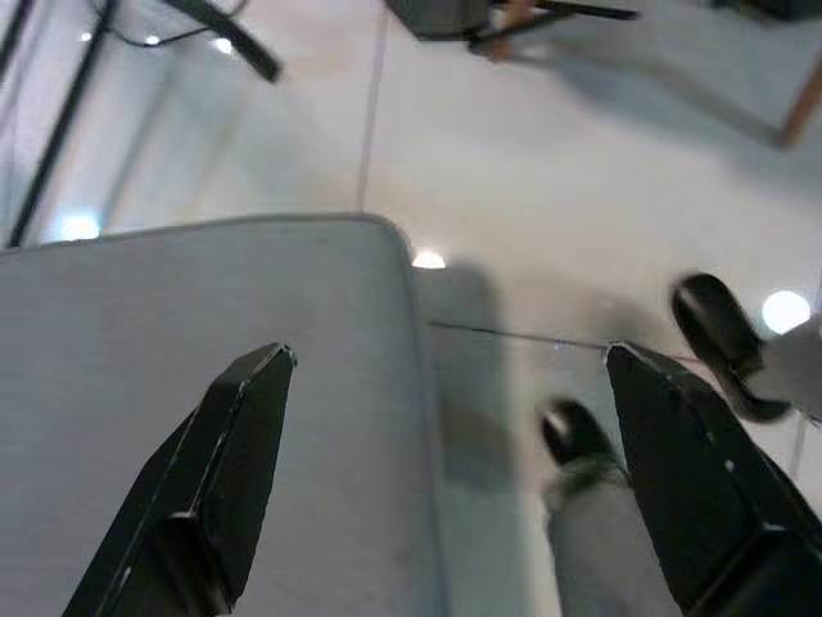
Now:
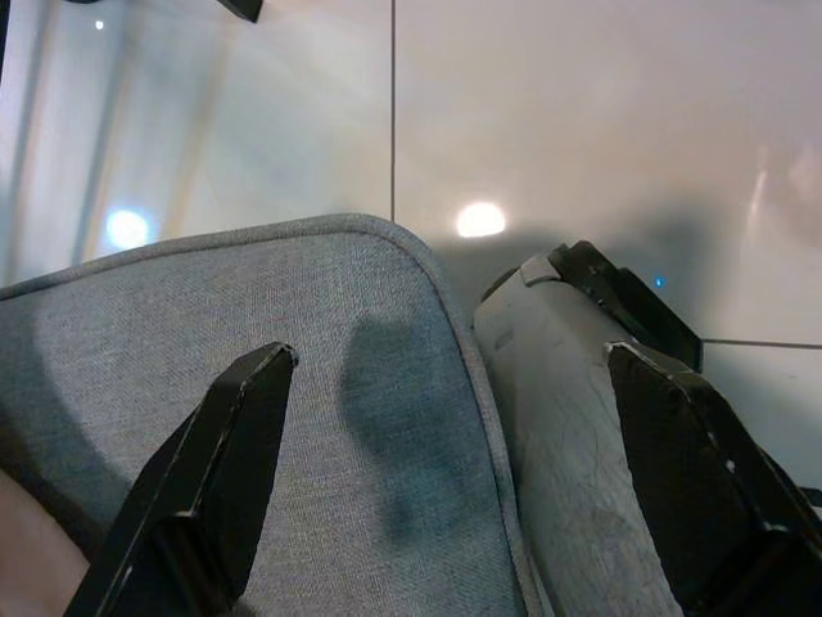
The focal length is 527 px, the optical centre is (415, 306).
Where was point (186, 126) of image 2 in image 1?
[208, 145]
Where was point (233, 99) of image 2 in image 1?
[246, 132]
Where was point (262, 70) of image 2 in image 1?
[270, 115]
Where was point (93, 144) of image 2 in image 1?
[133, 147]
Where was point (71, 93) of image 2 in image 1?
[123, 108]
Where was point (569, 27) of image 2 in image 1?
[478, 121]
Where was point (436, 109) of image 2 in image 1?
[386, 160]
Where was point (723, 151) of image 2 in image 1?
[562, 212]
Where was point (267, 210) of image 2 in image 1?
[260, 212]
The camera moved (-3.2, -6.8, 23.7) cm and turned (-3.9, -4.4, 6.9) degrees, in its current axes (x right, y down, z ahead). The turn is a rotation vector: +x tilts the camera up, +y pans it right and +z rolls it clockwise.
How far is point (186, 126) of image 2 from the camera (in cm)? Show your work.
In image 1: (208, 145)
Lens distortion: small
With the camera's turn undone = (208, 145) rotated by (3.9, 4.4, -6.9) degrees = (230, 134)
Shift in x = 230 − 186 = 44 px
Pixels from centre = 230 − 415 = -185 px
Depth = (focal length × move right − pixels from centre × move ahead) / shift = (527 × (-3.2) − (-185) × 23.7) / 44 = (-1686.4 − (-4384.5)) / 44 = 2698.1 / 44 = 61.3 cm
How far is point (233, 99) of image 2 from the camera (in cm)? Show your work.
In image 1: (246, 132)
Lens distortion: small
With the camera's turn undone = (246, 132) rotated by (3.9, 4.4, -6.9) degrees = (265, 115)
Shift in x = 265 − 233 = 32 px
Pixels from centre = 265 − 415 = -150 px
Depth = (focal length × move right − pixels from centre × move ahead) / shift = (527 × (-3.2) − (-150) × 23.7) / 32 = (-1686.4 − (-3555)) / 32 = 1868.6 / 32 = 58.4 cm
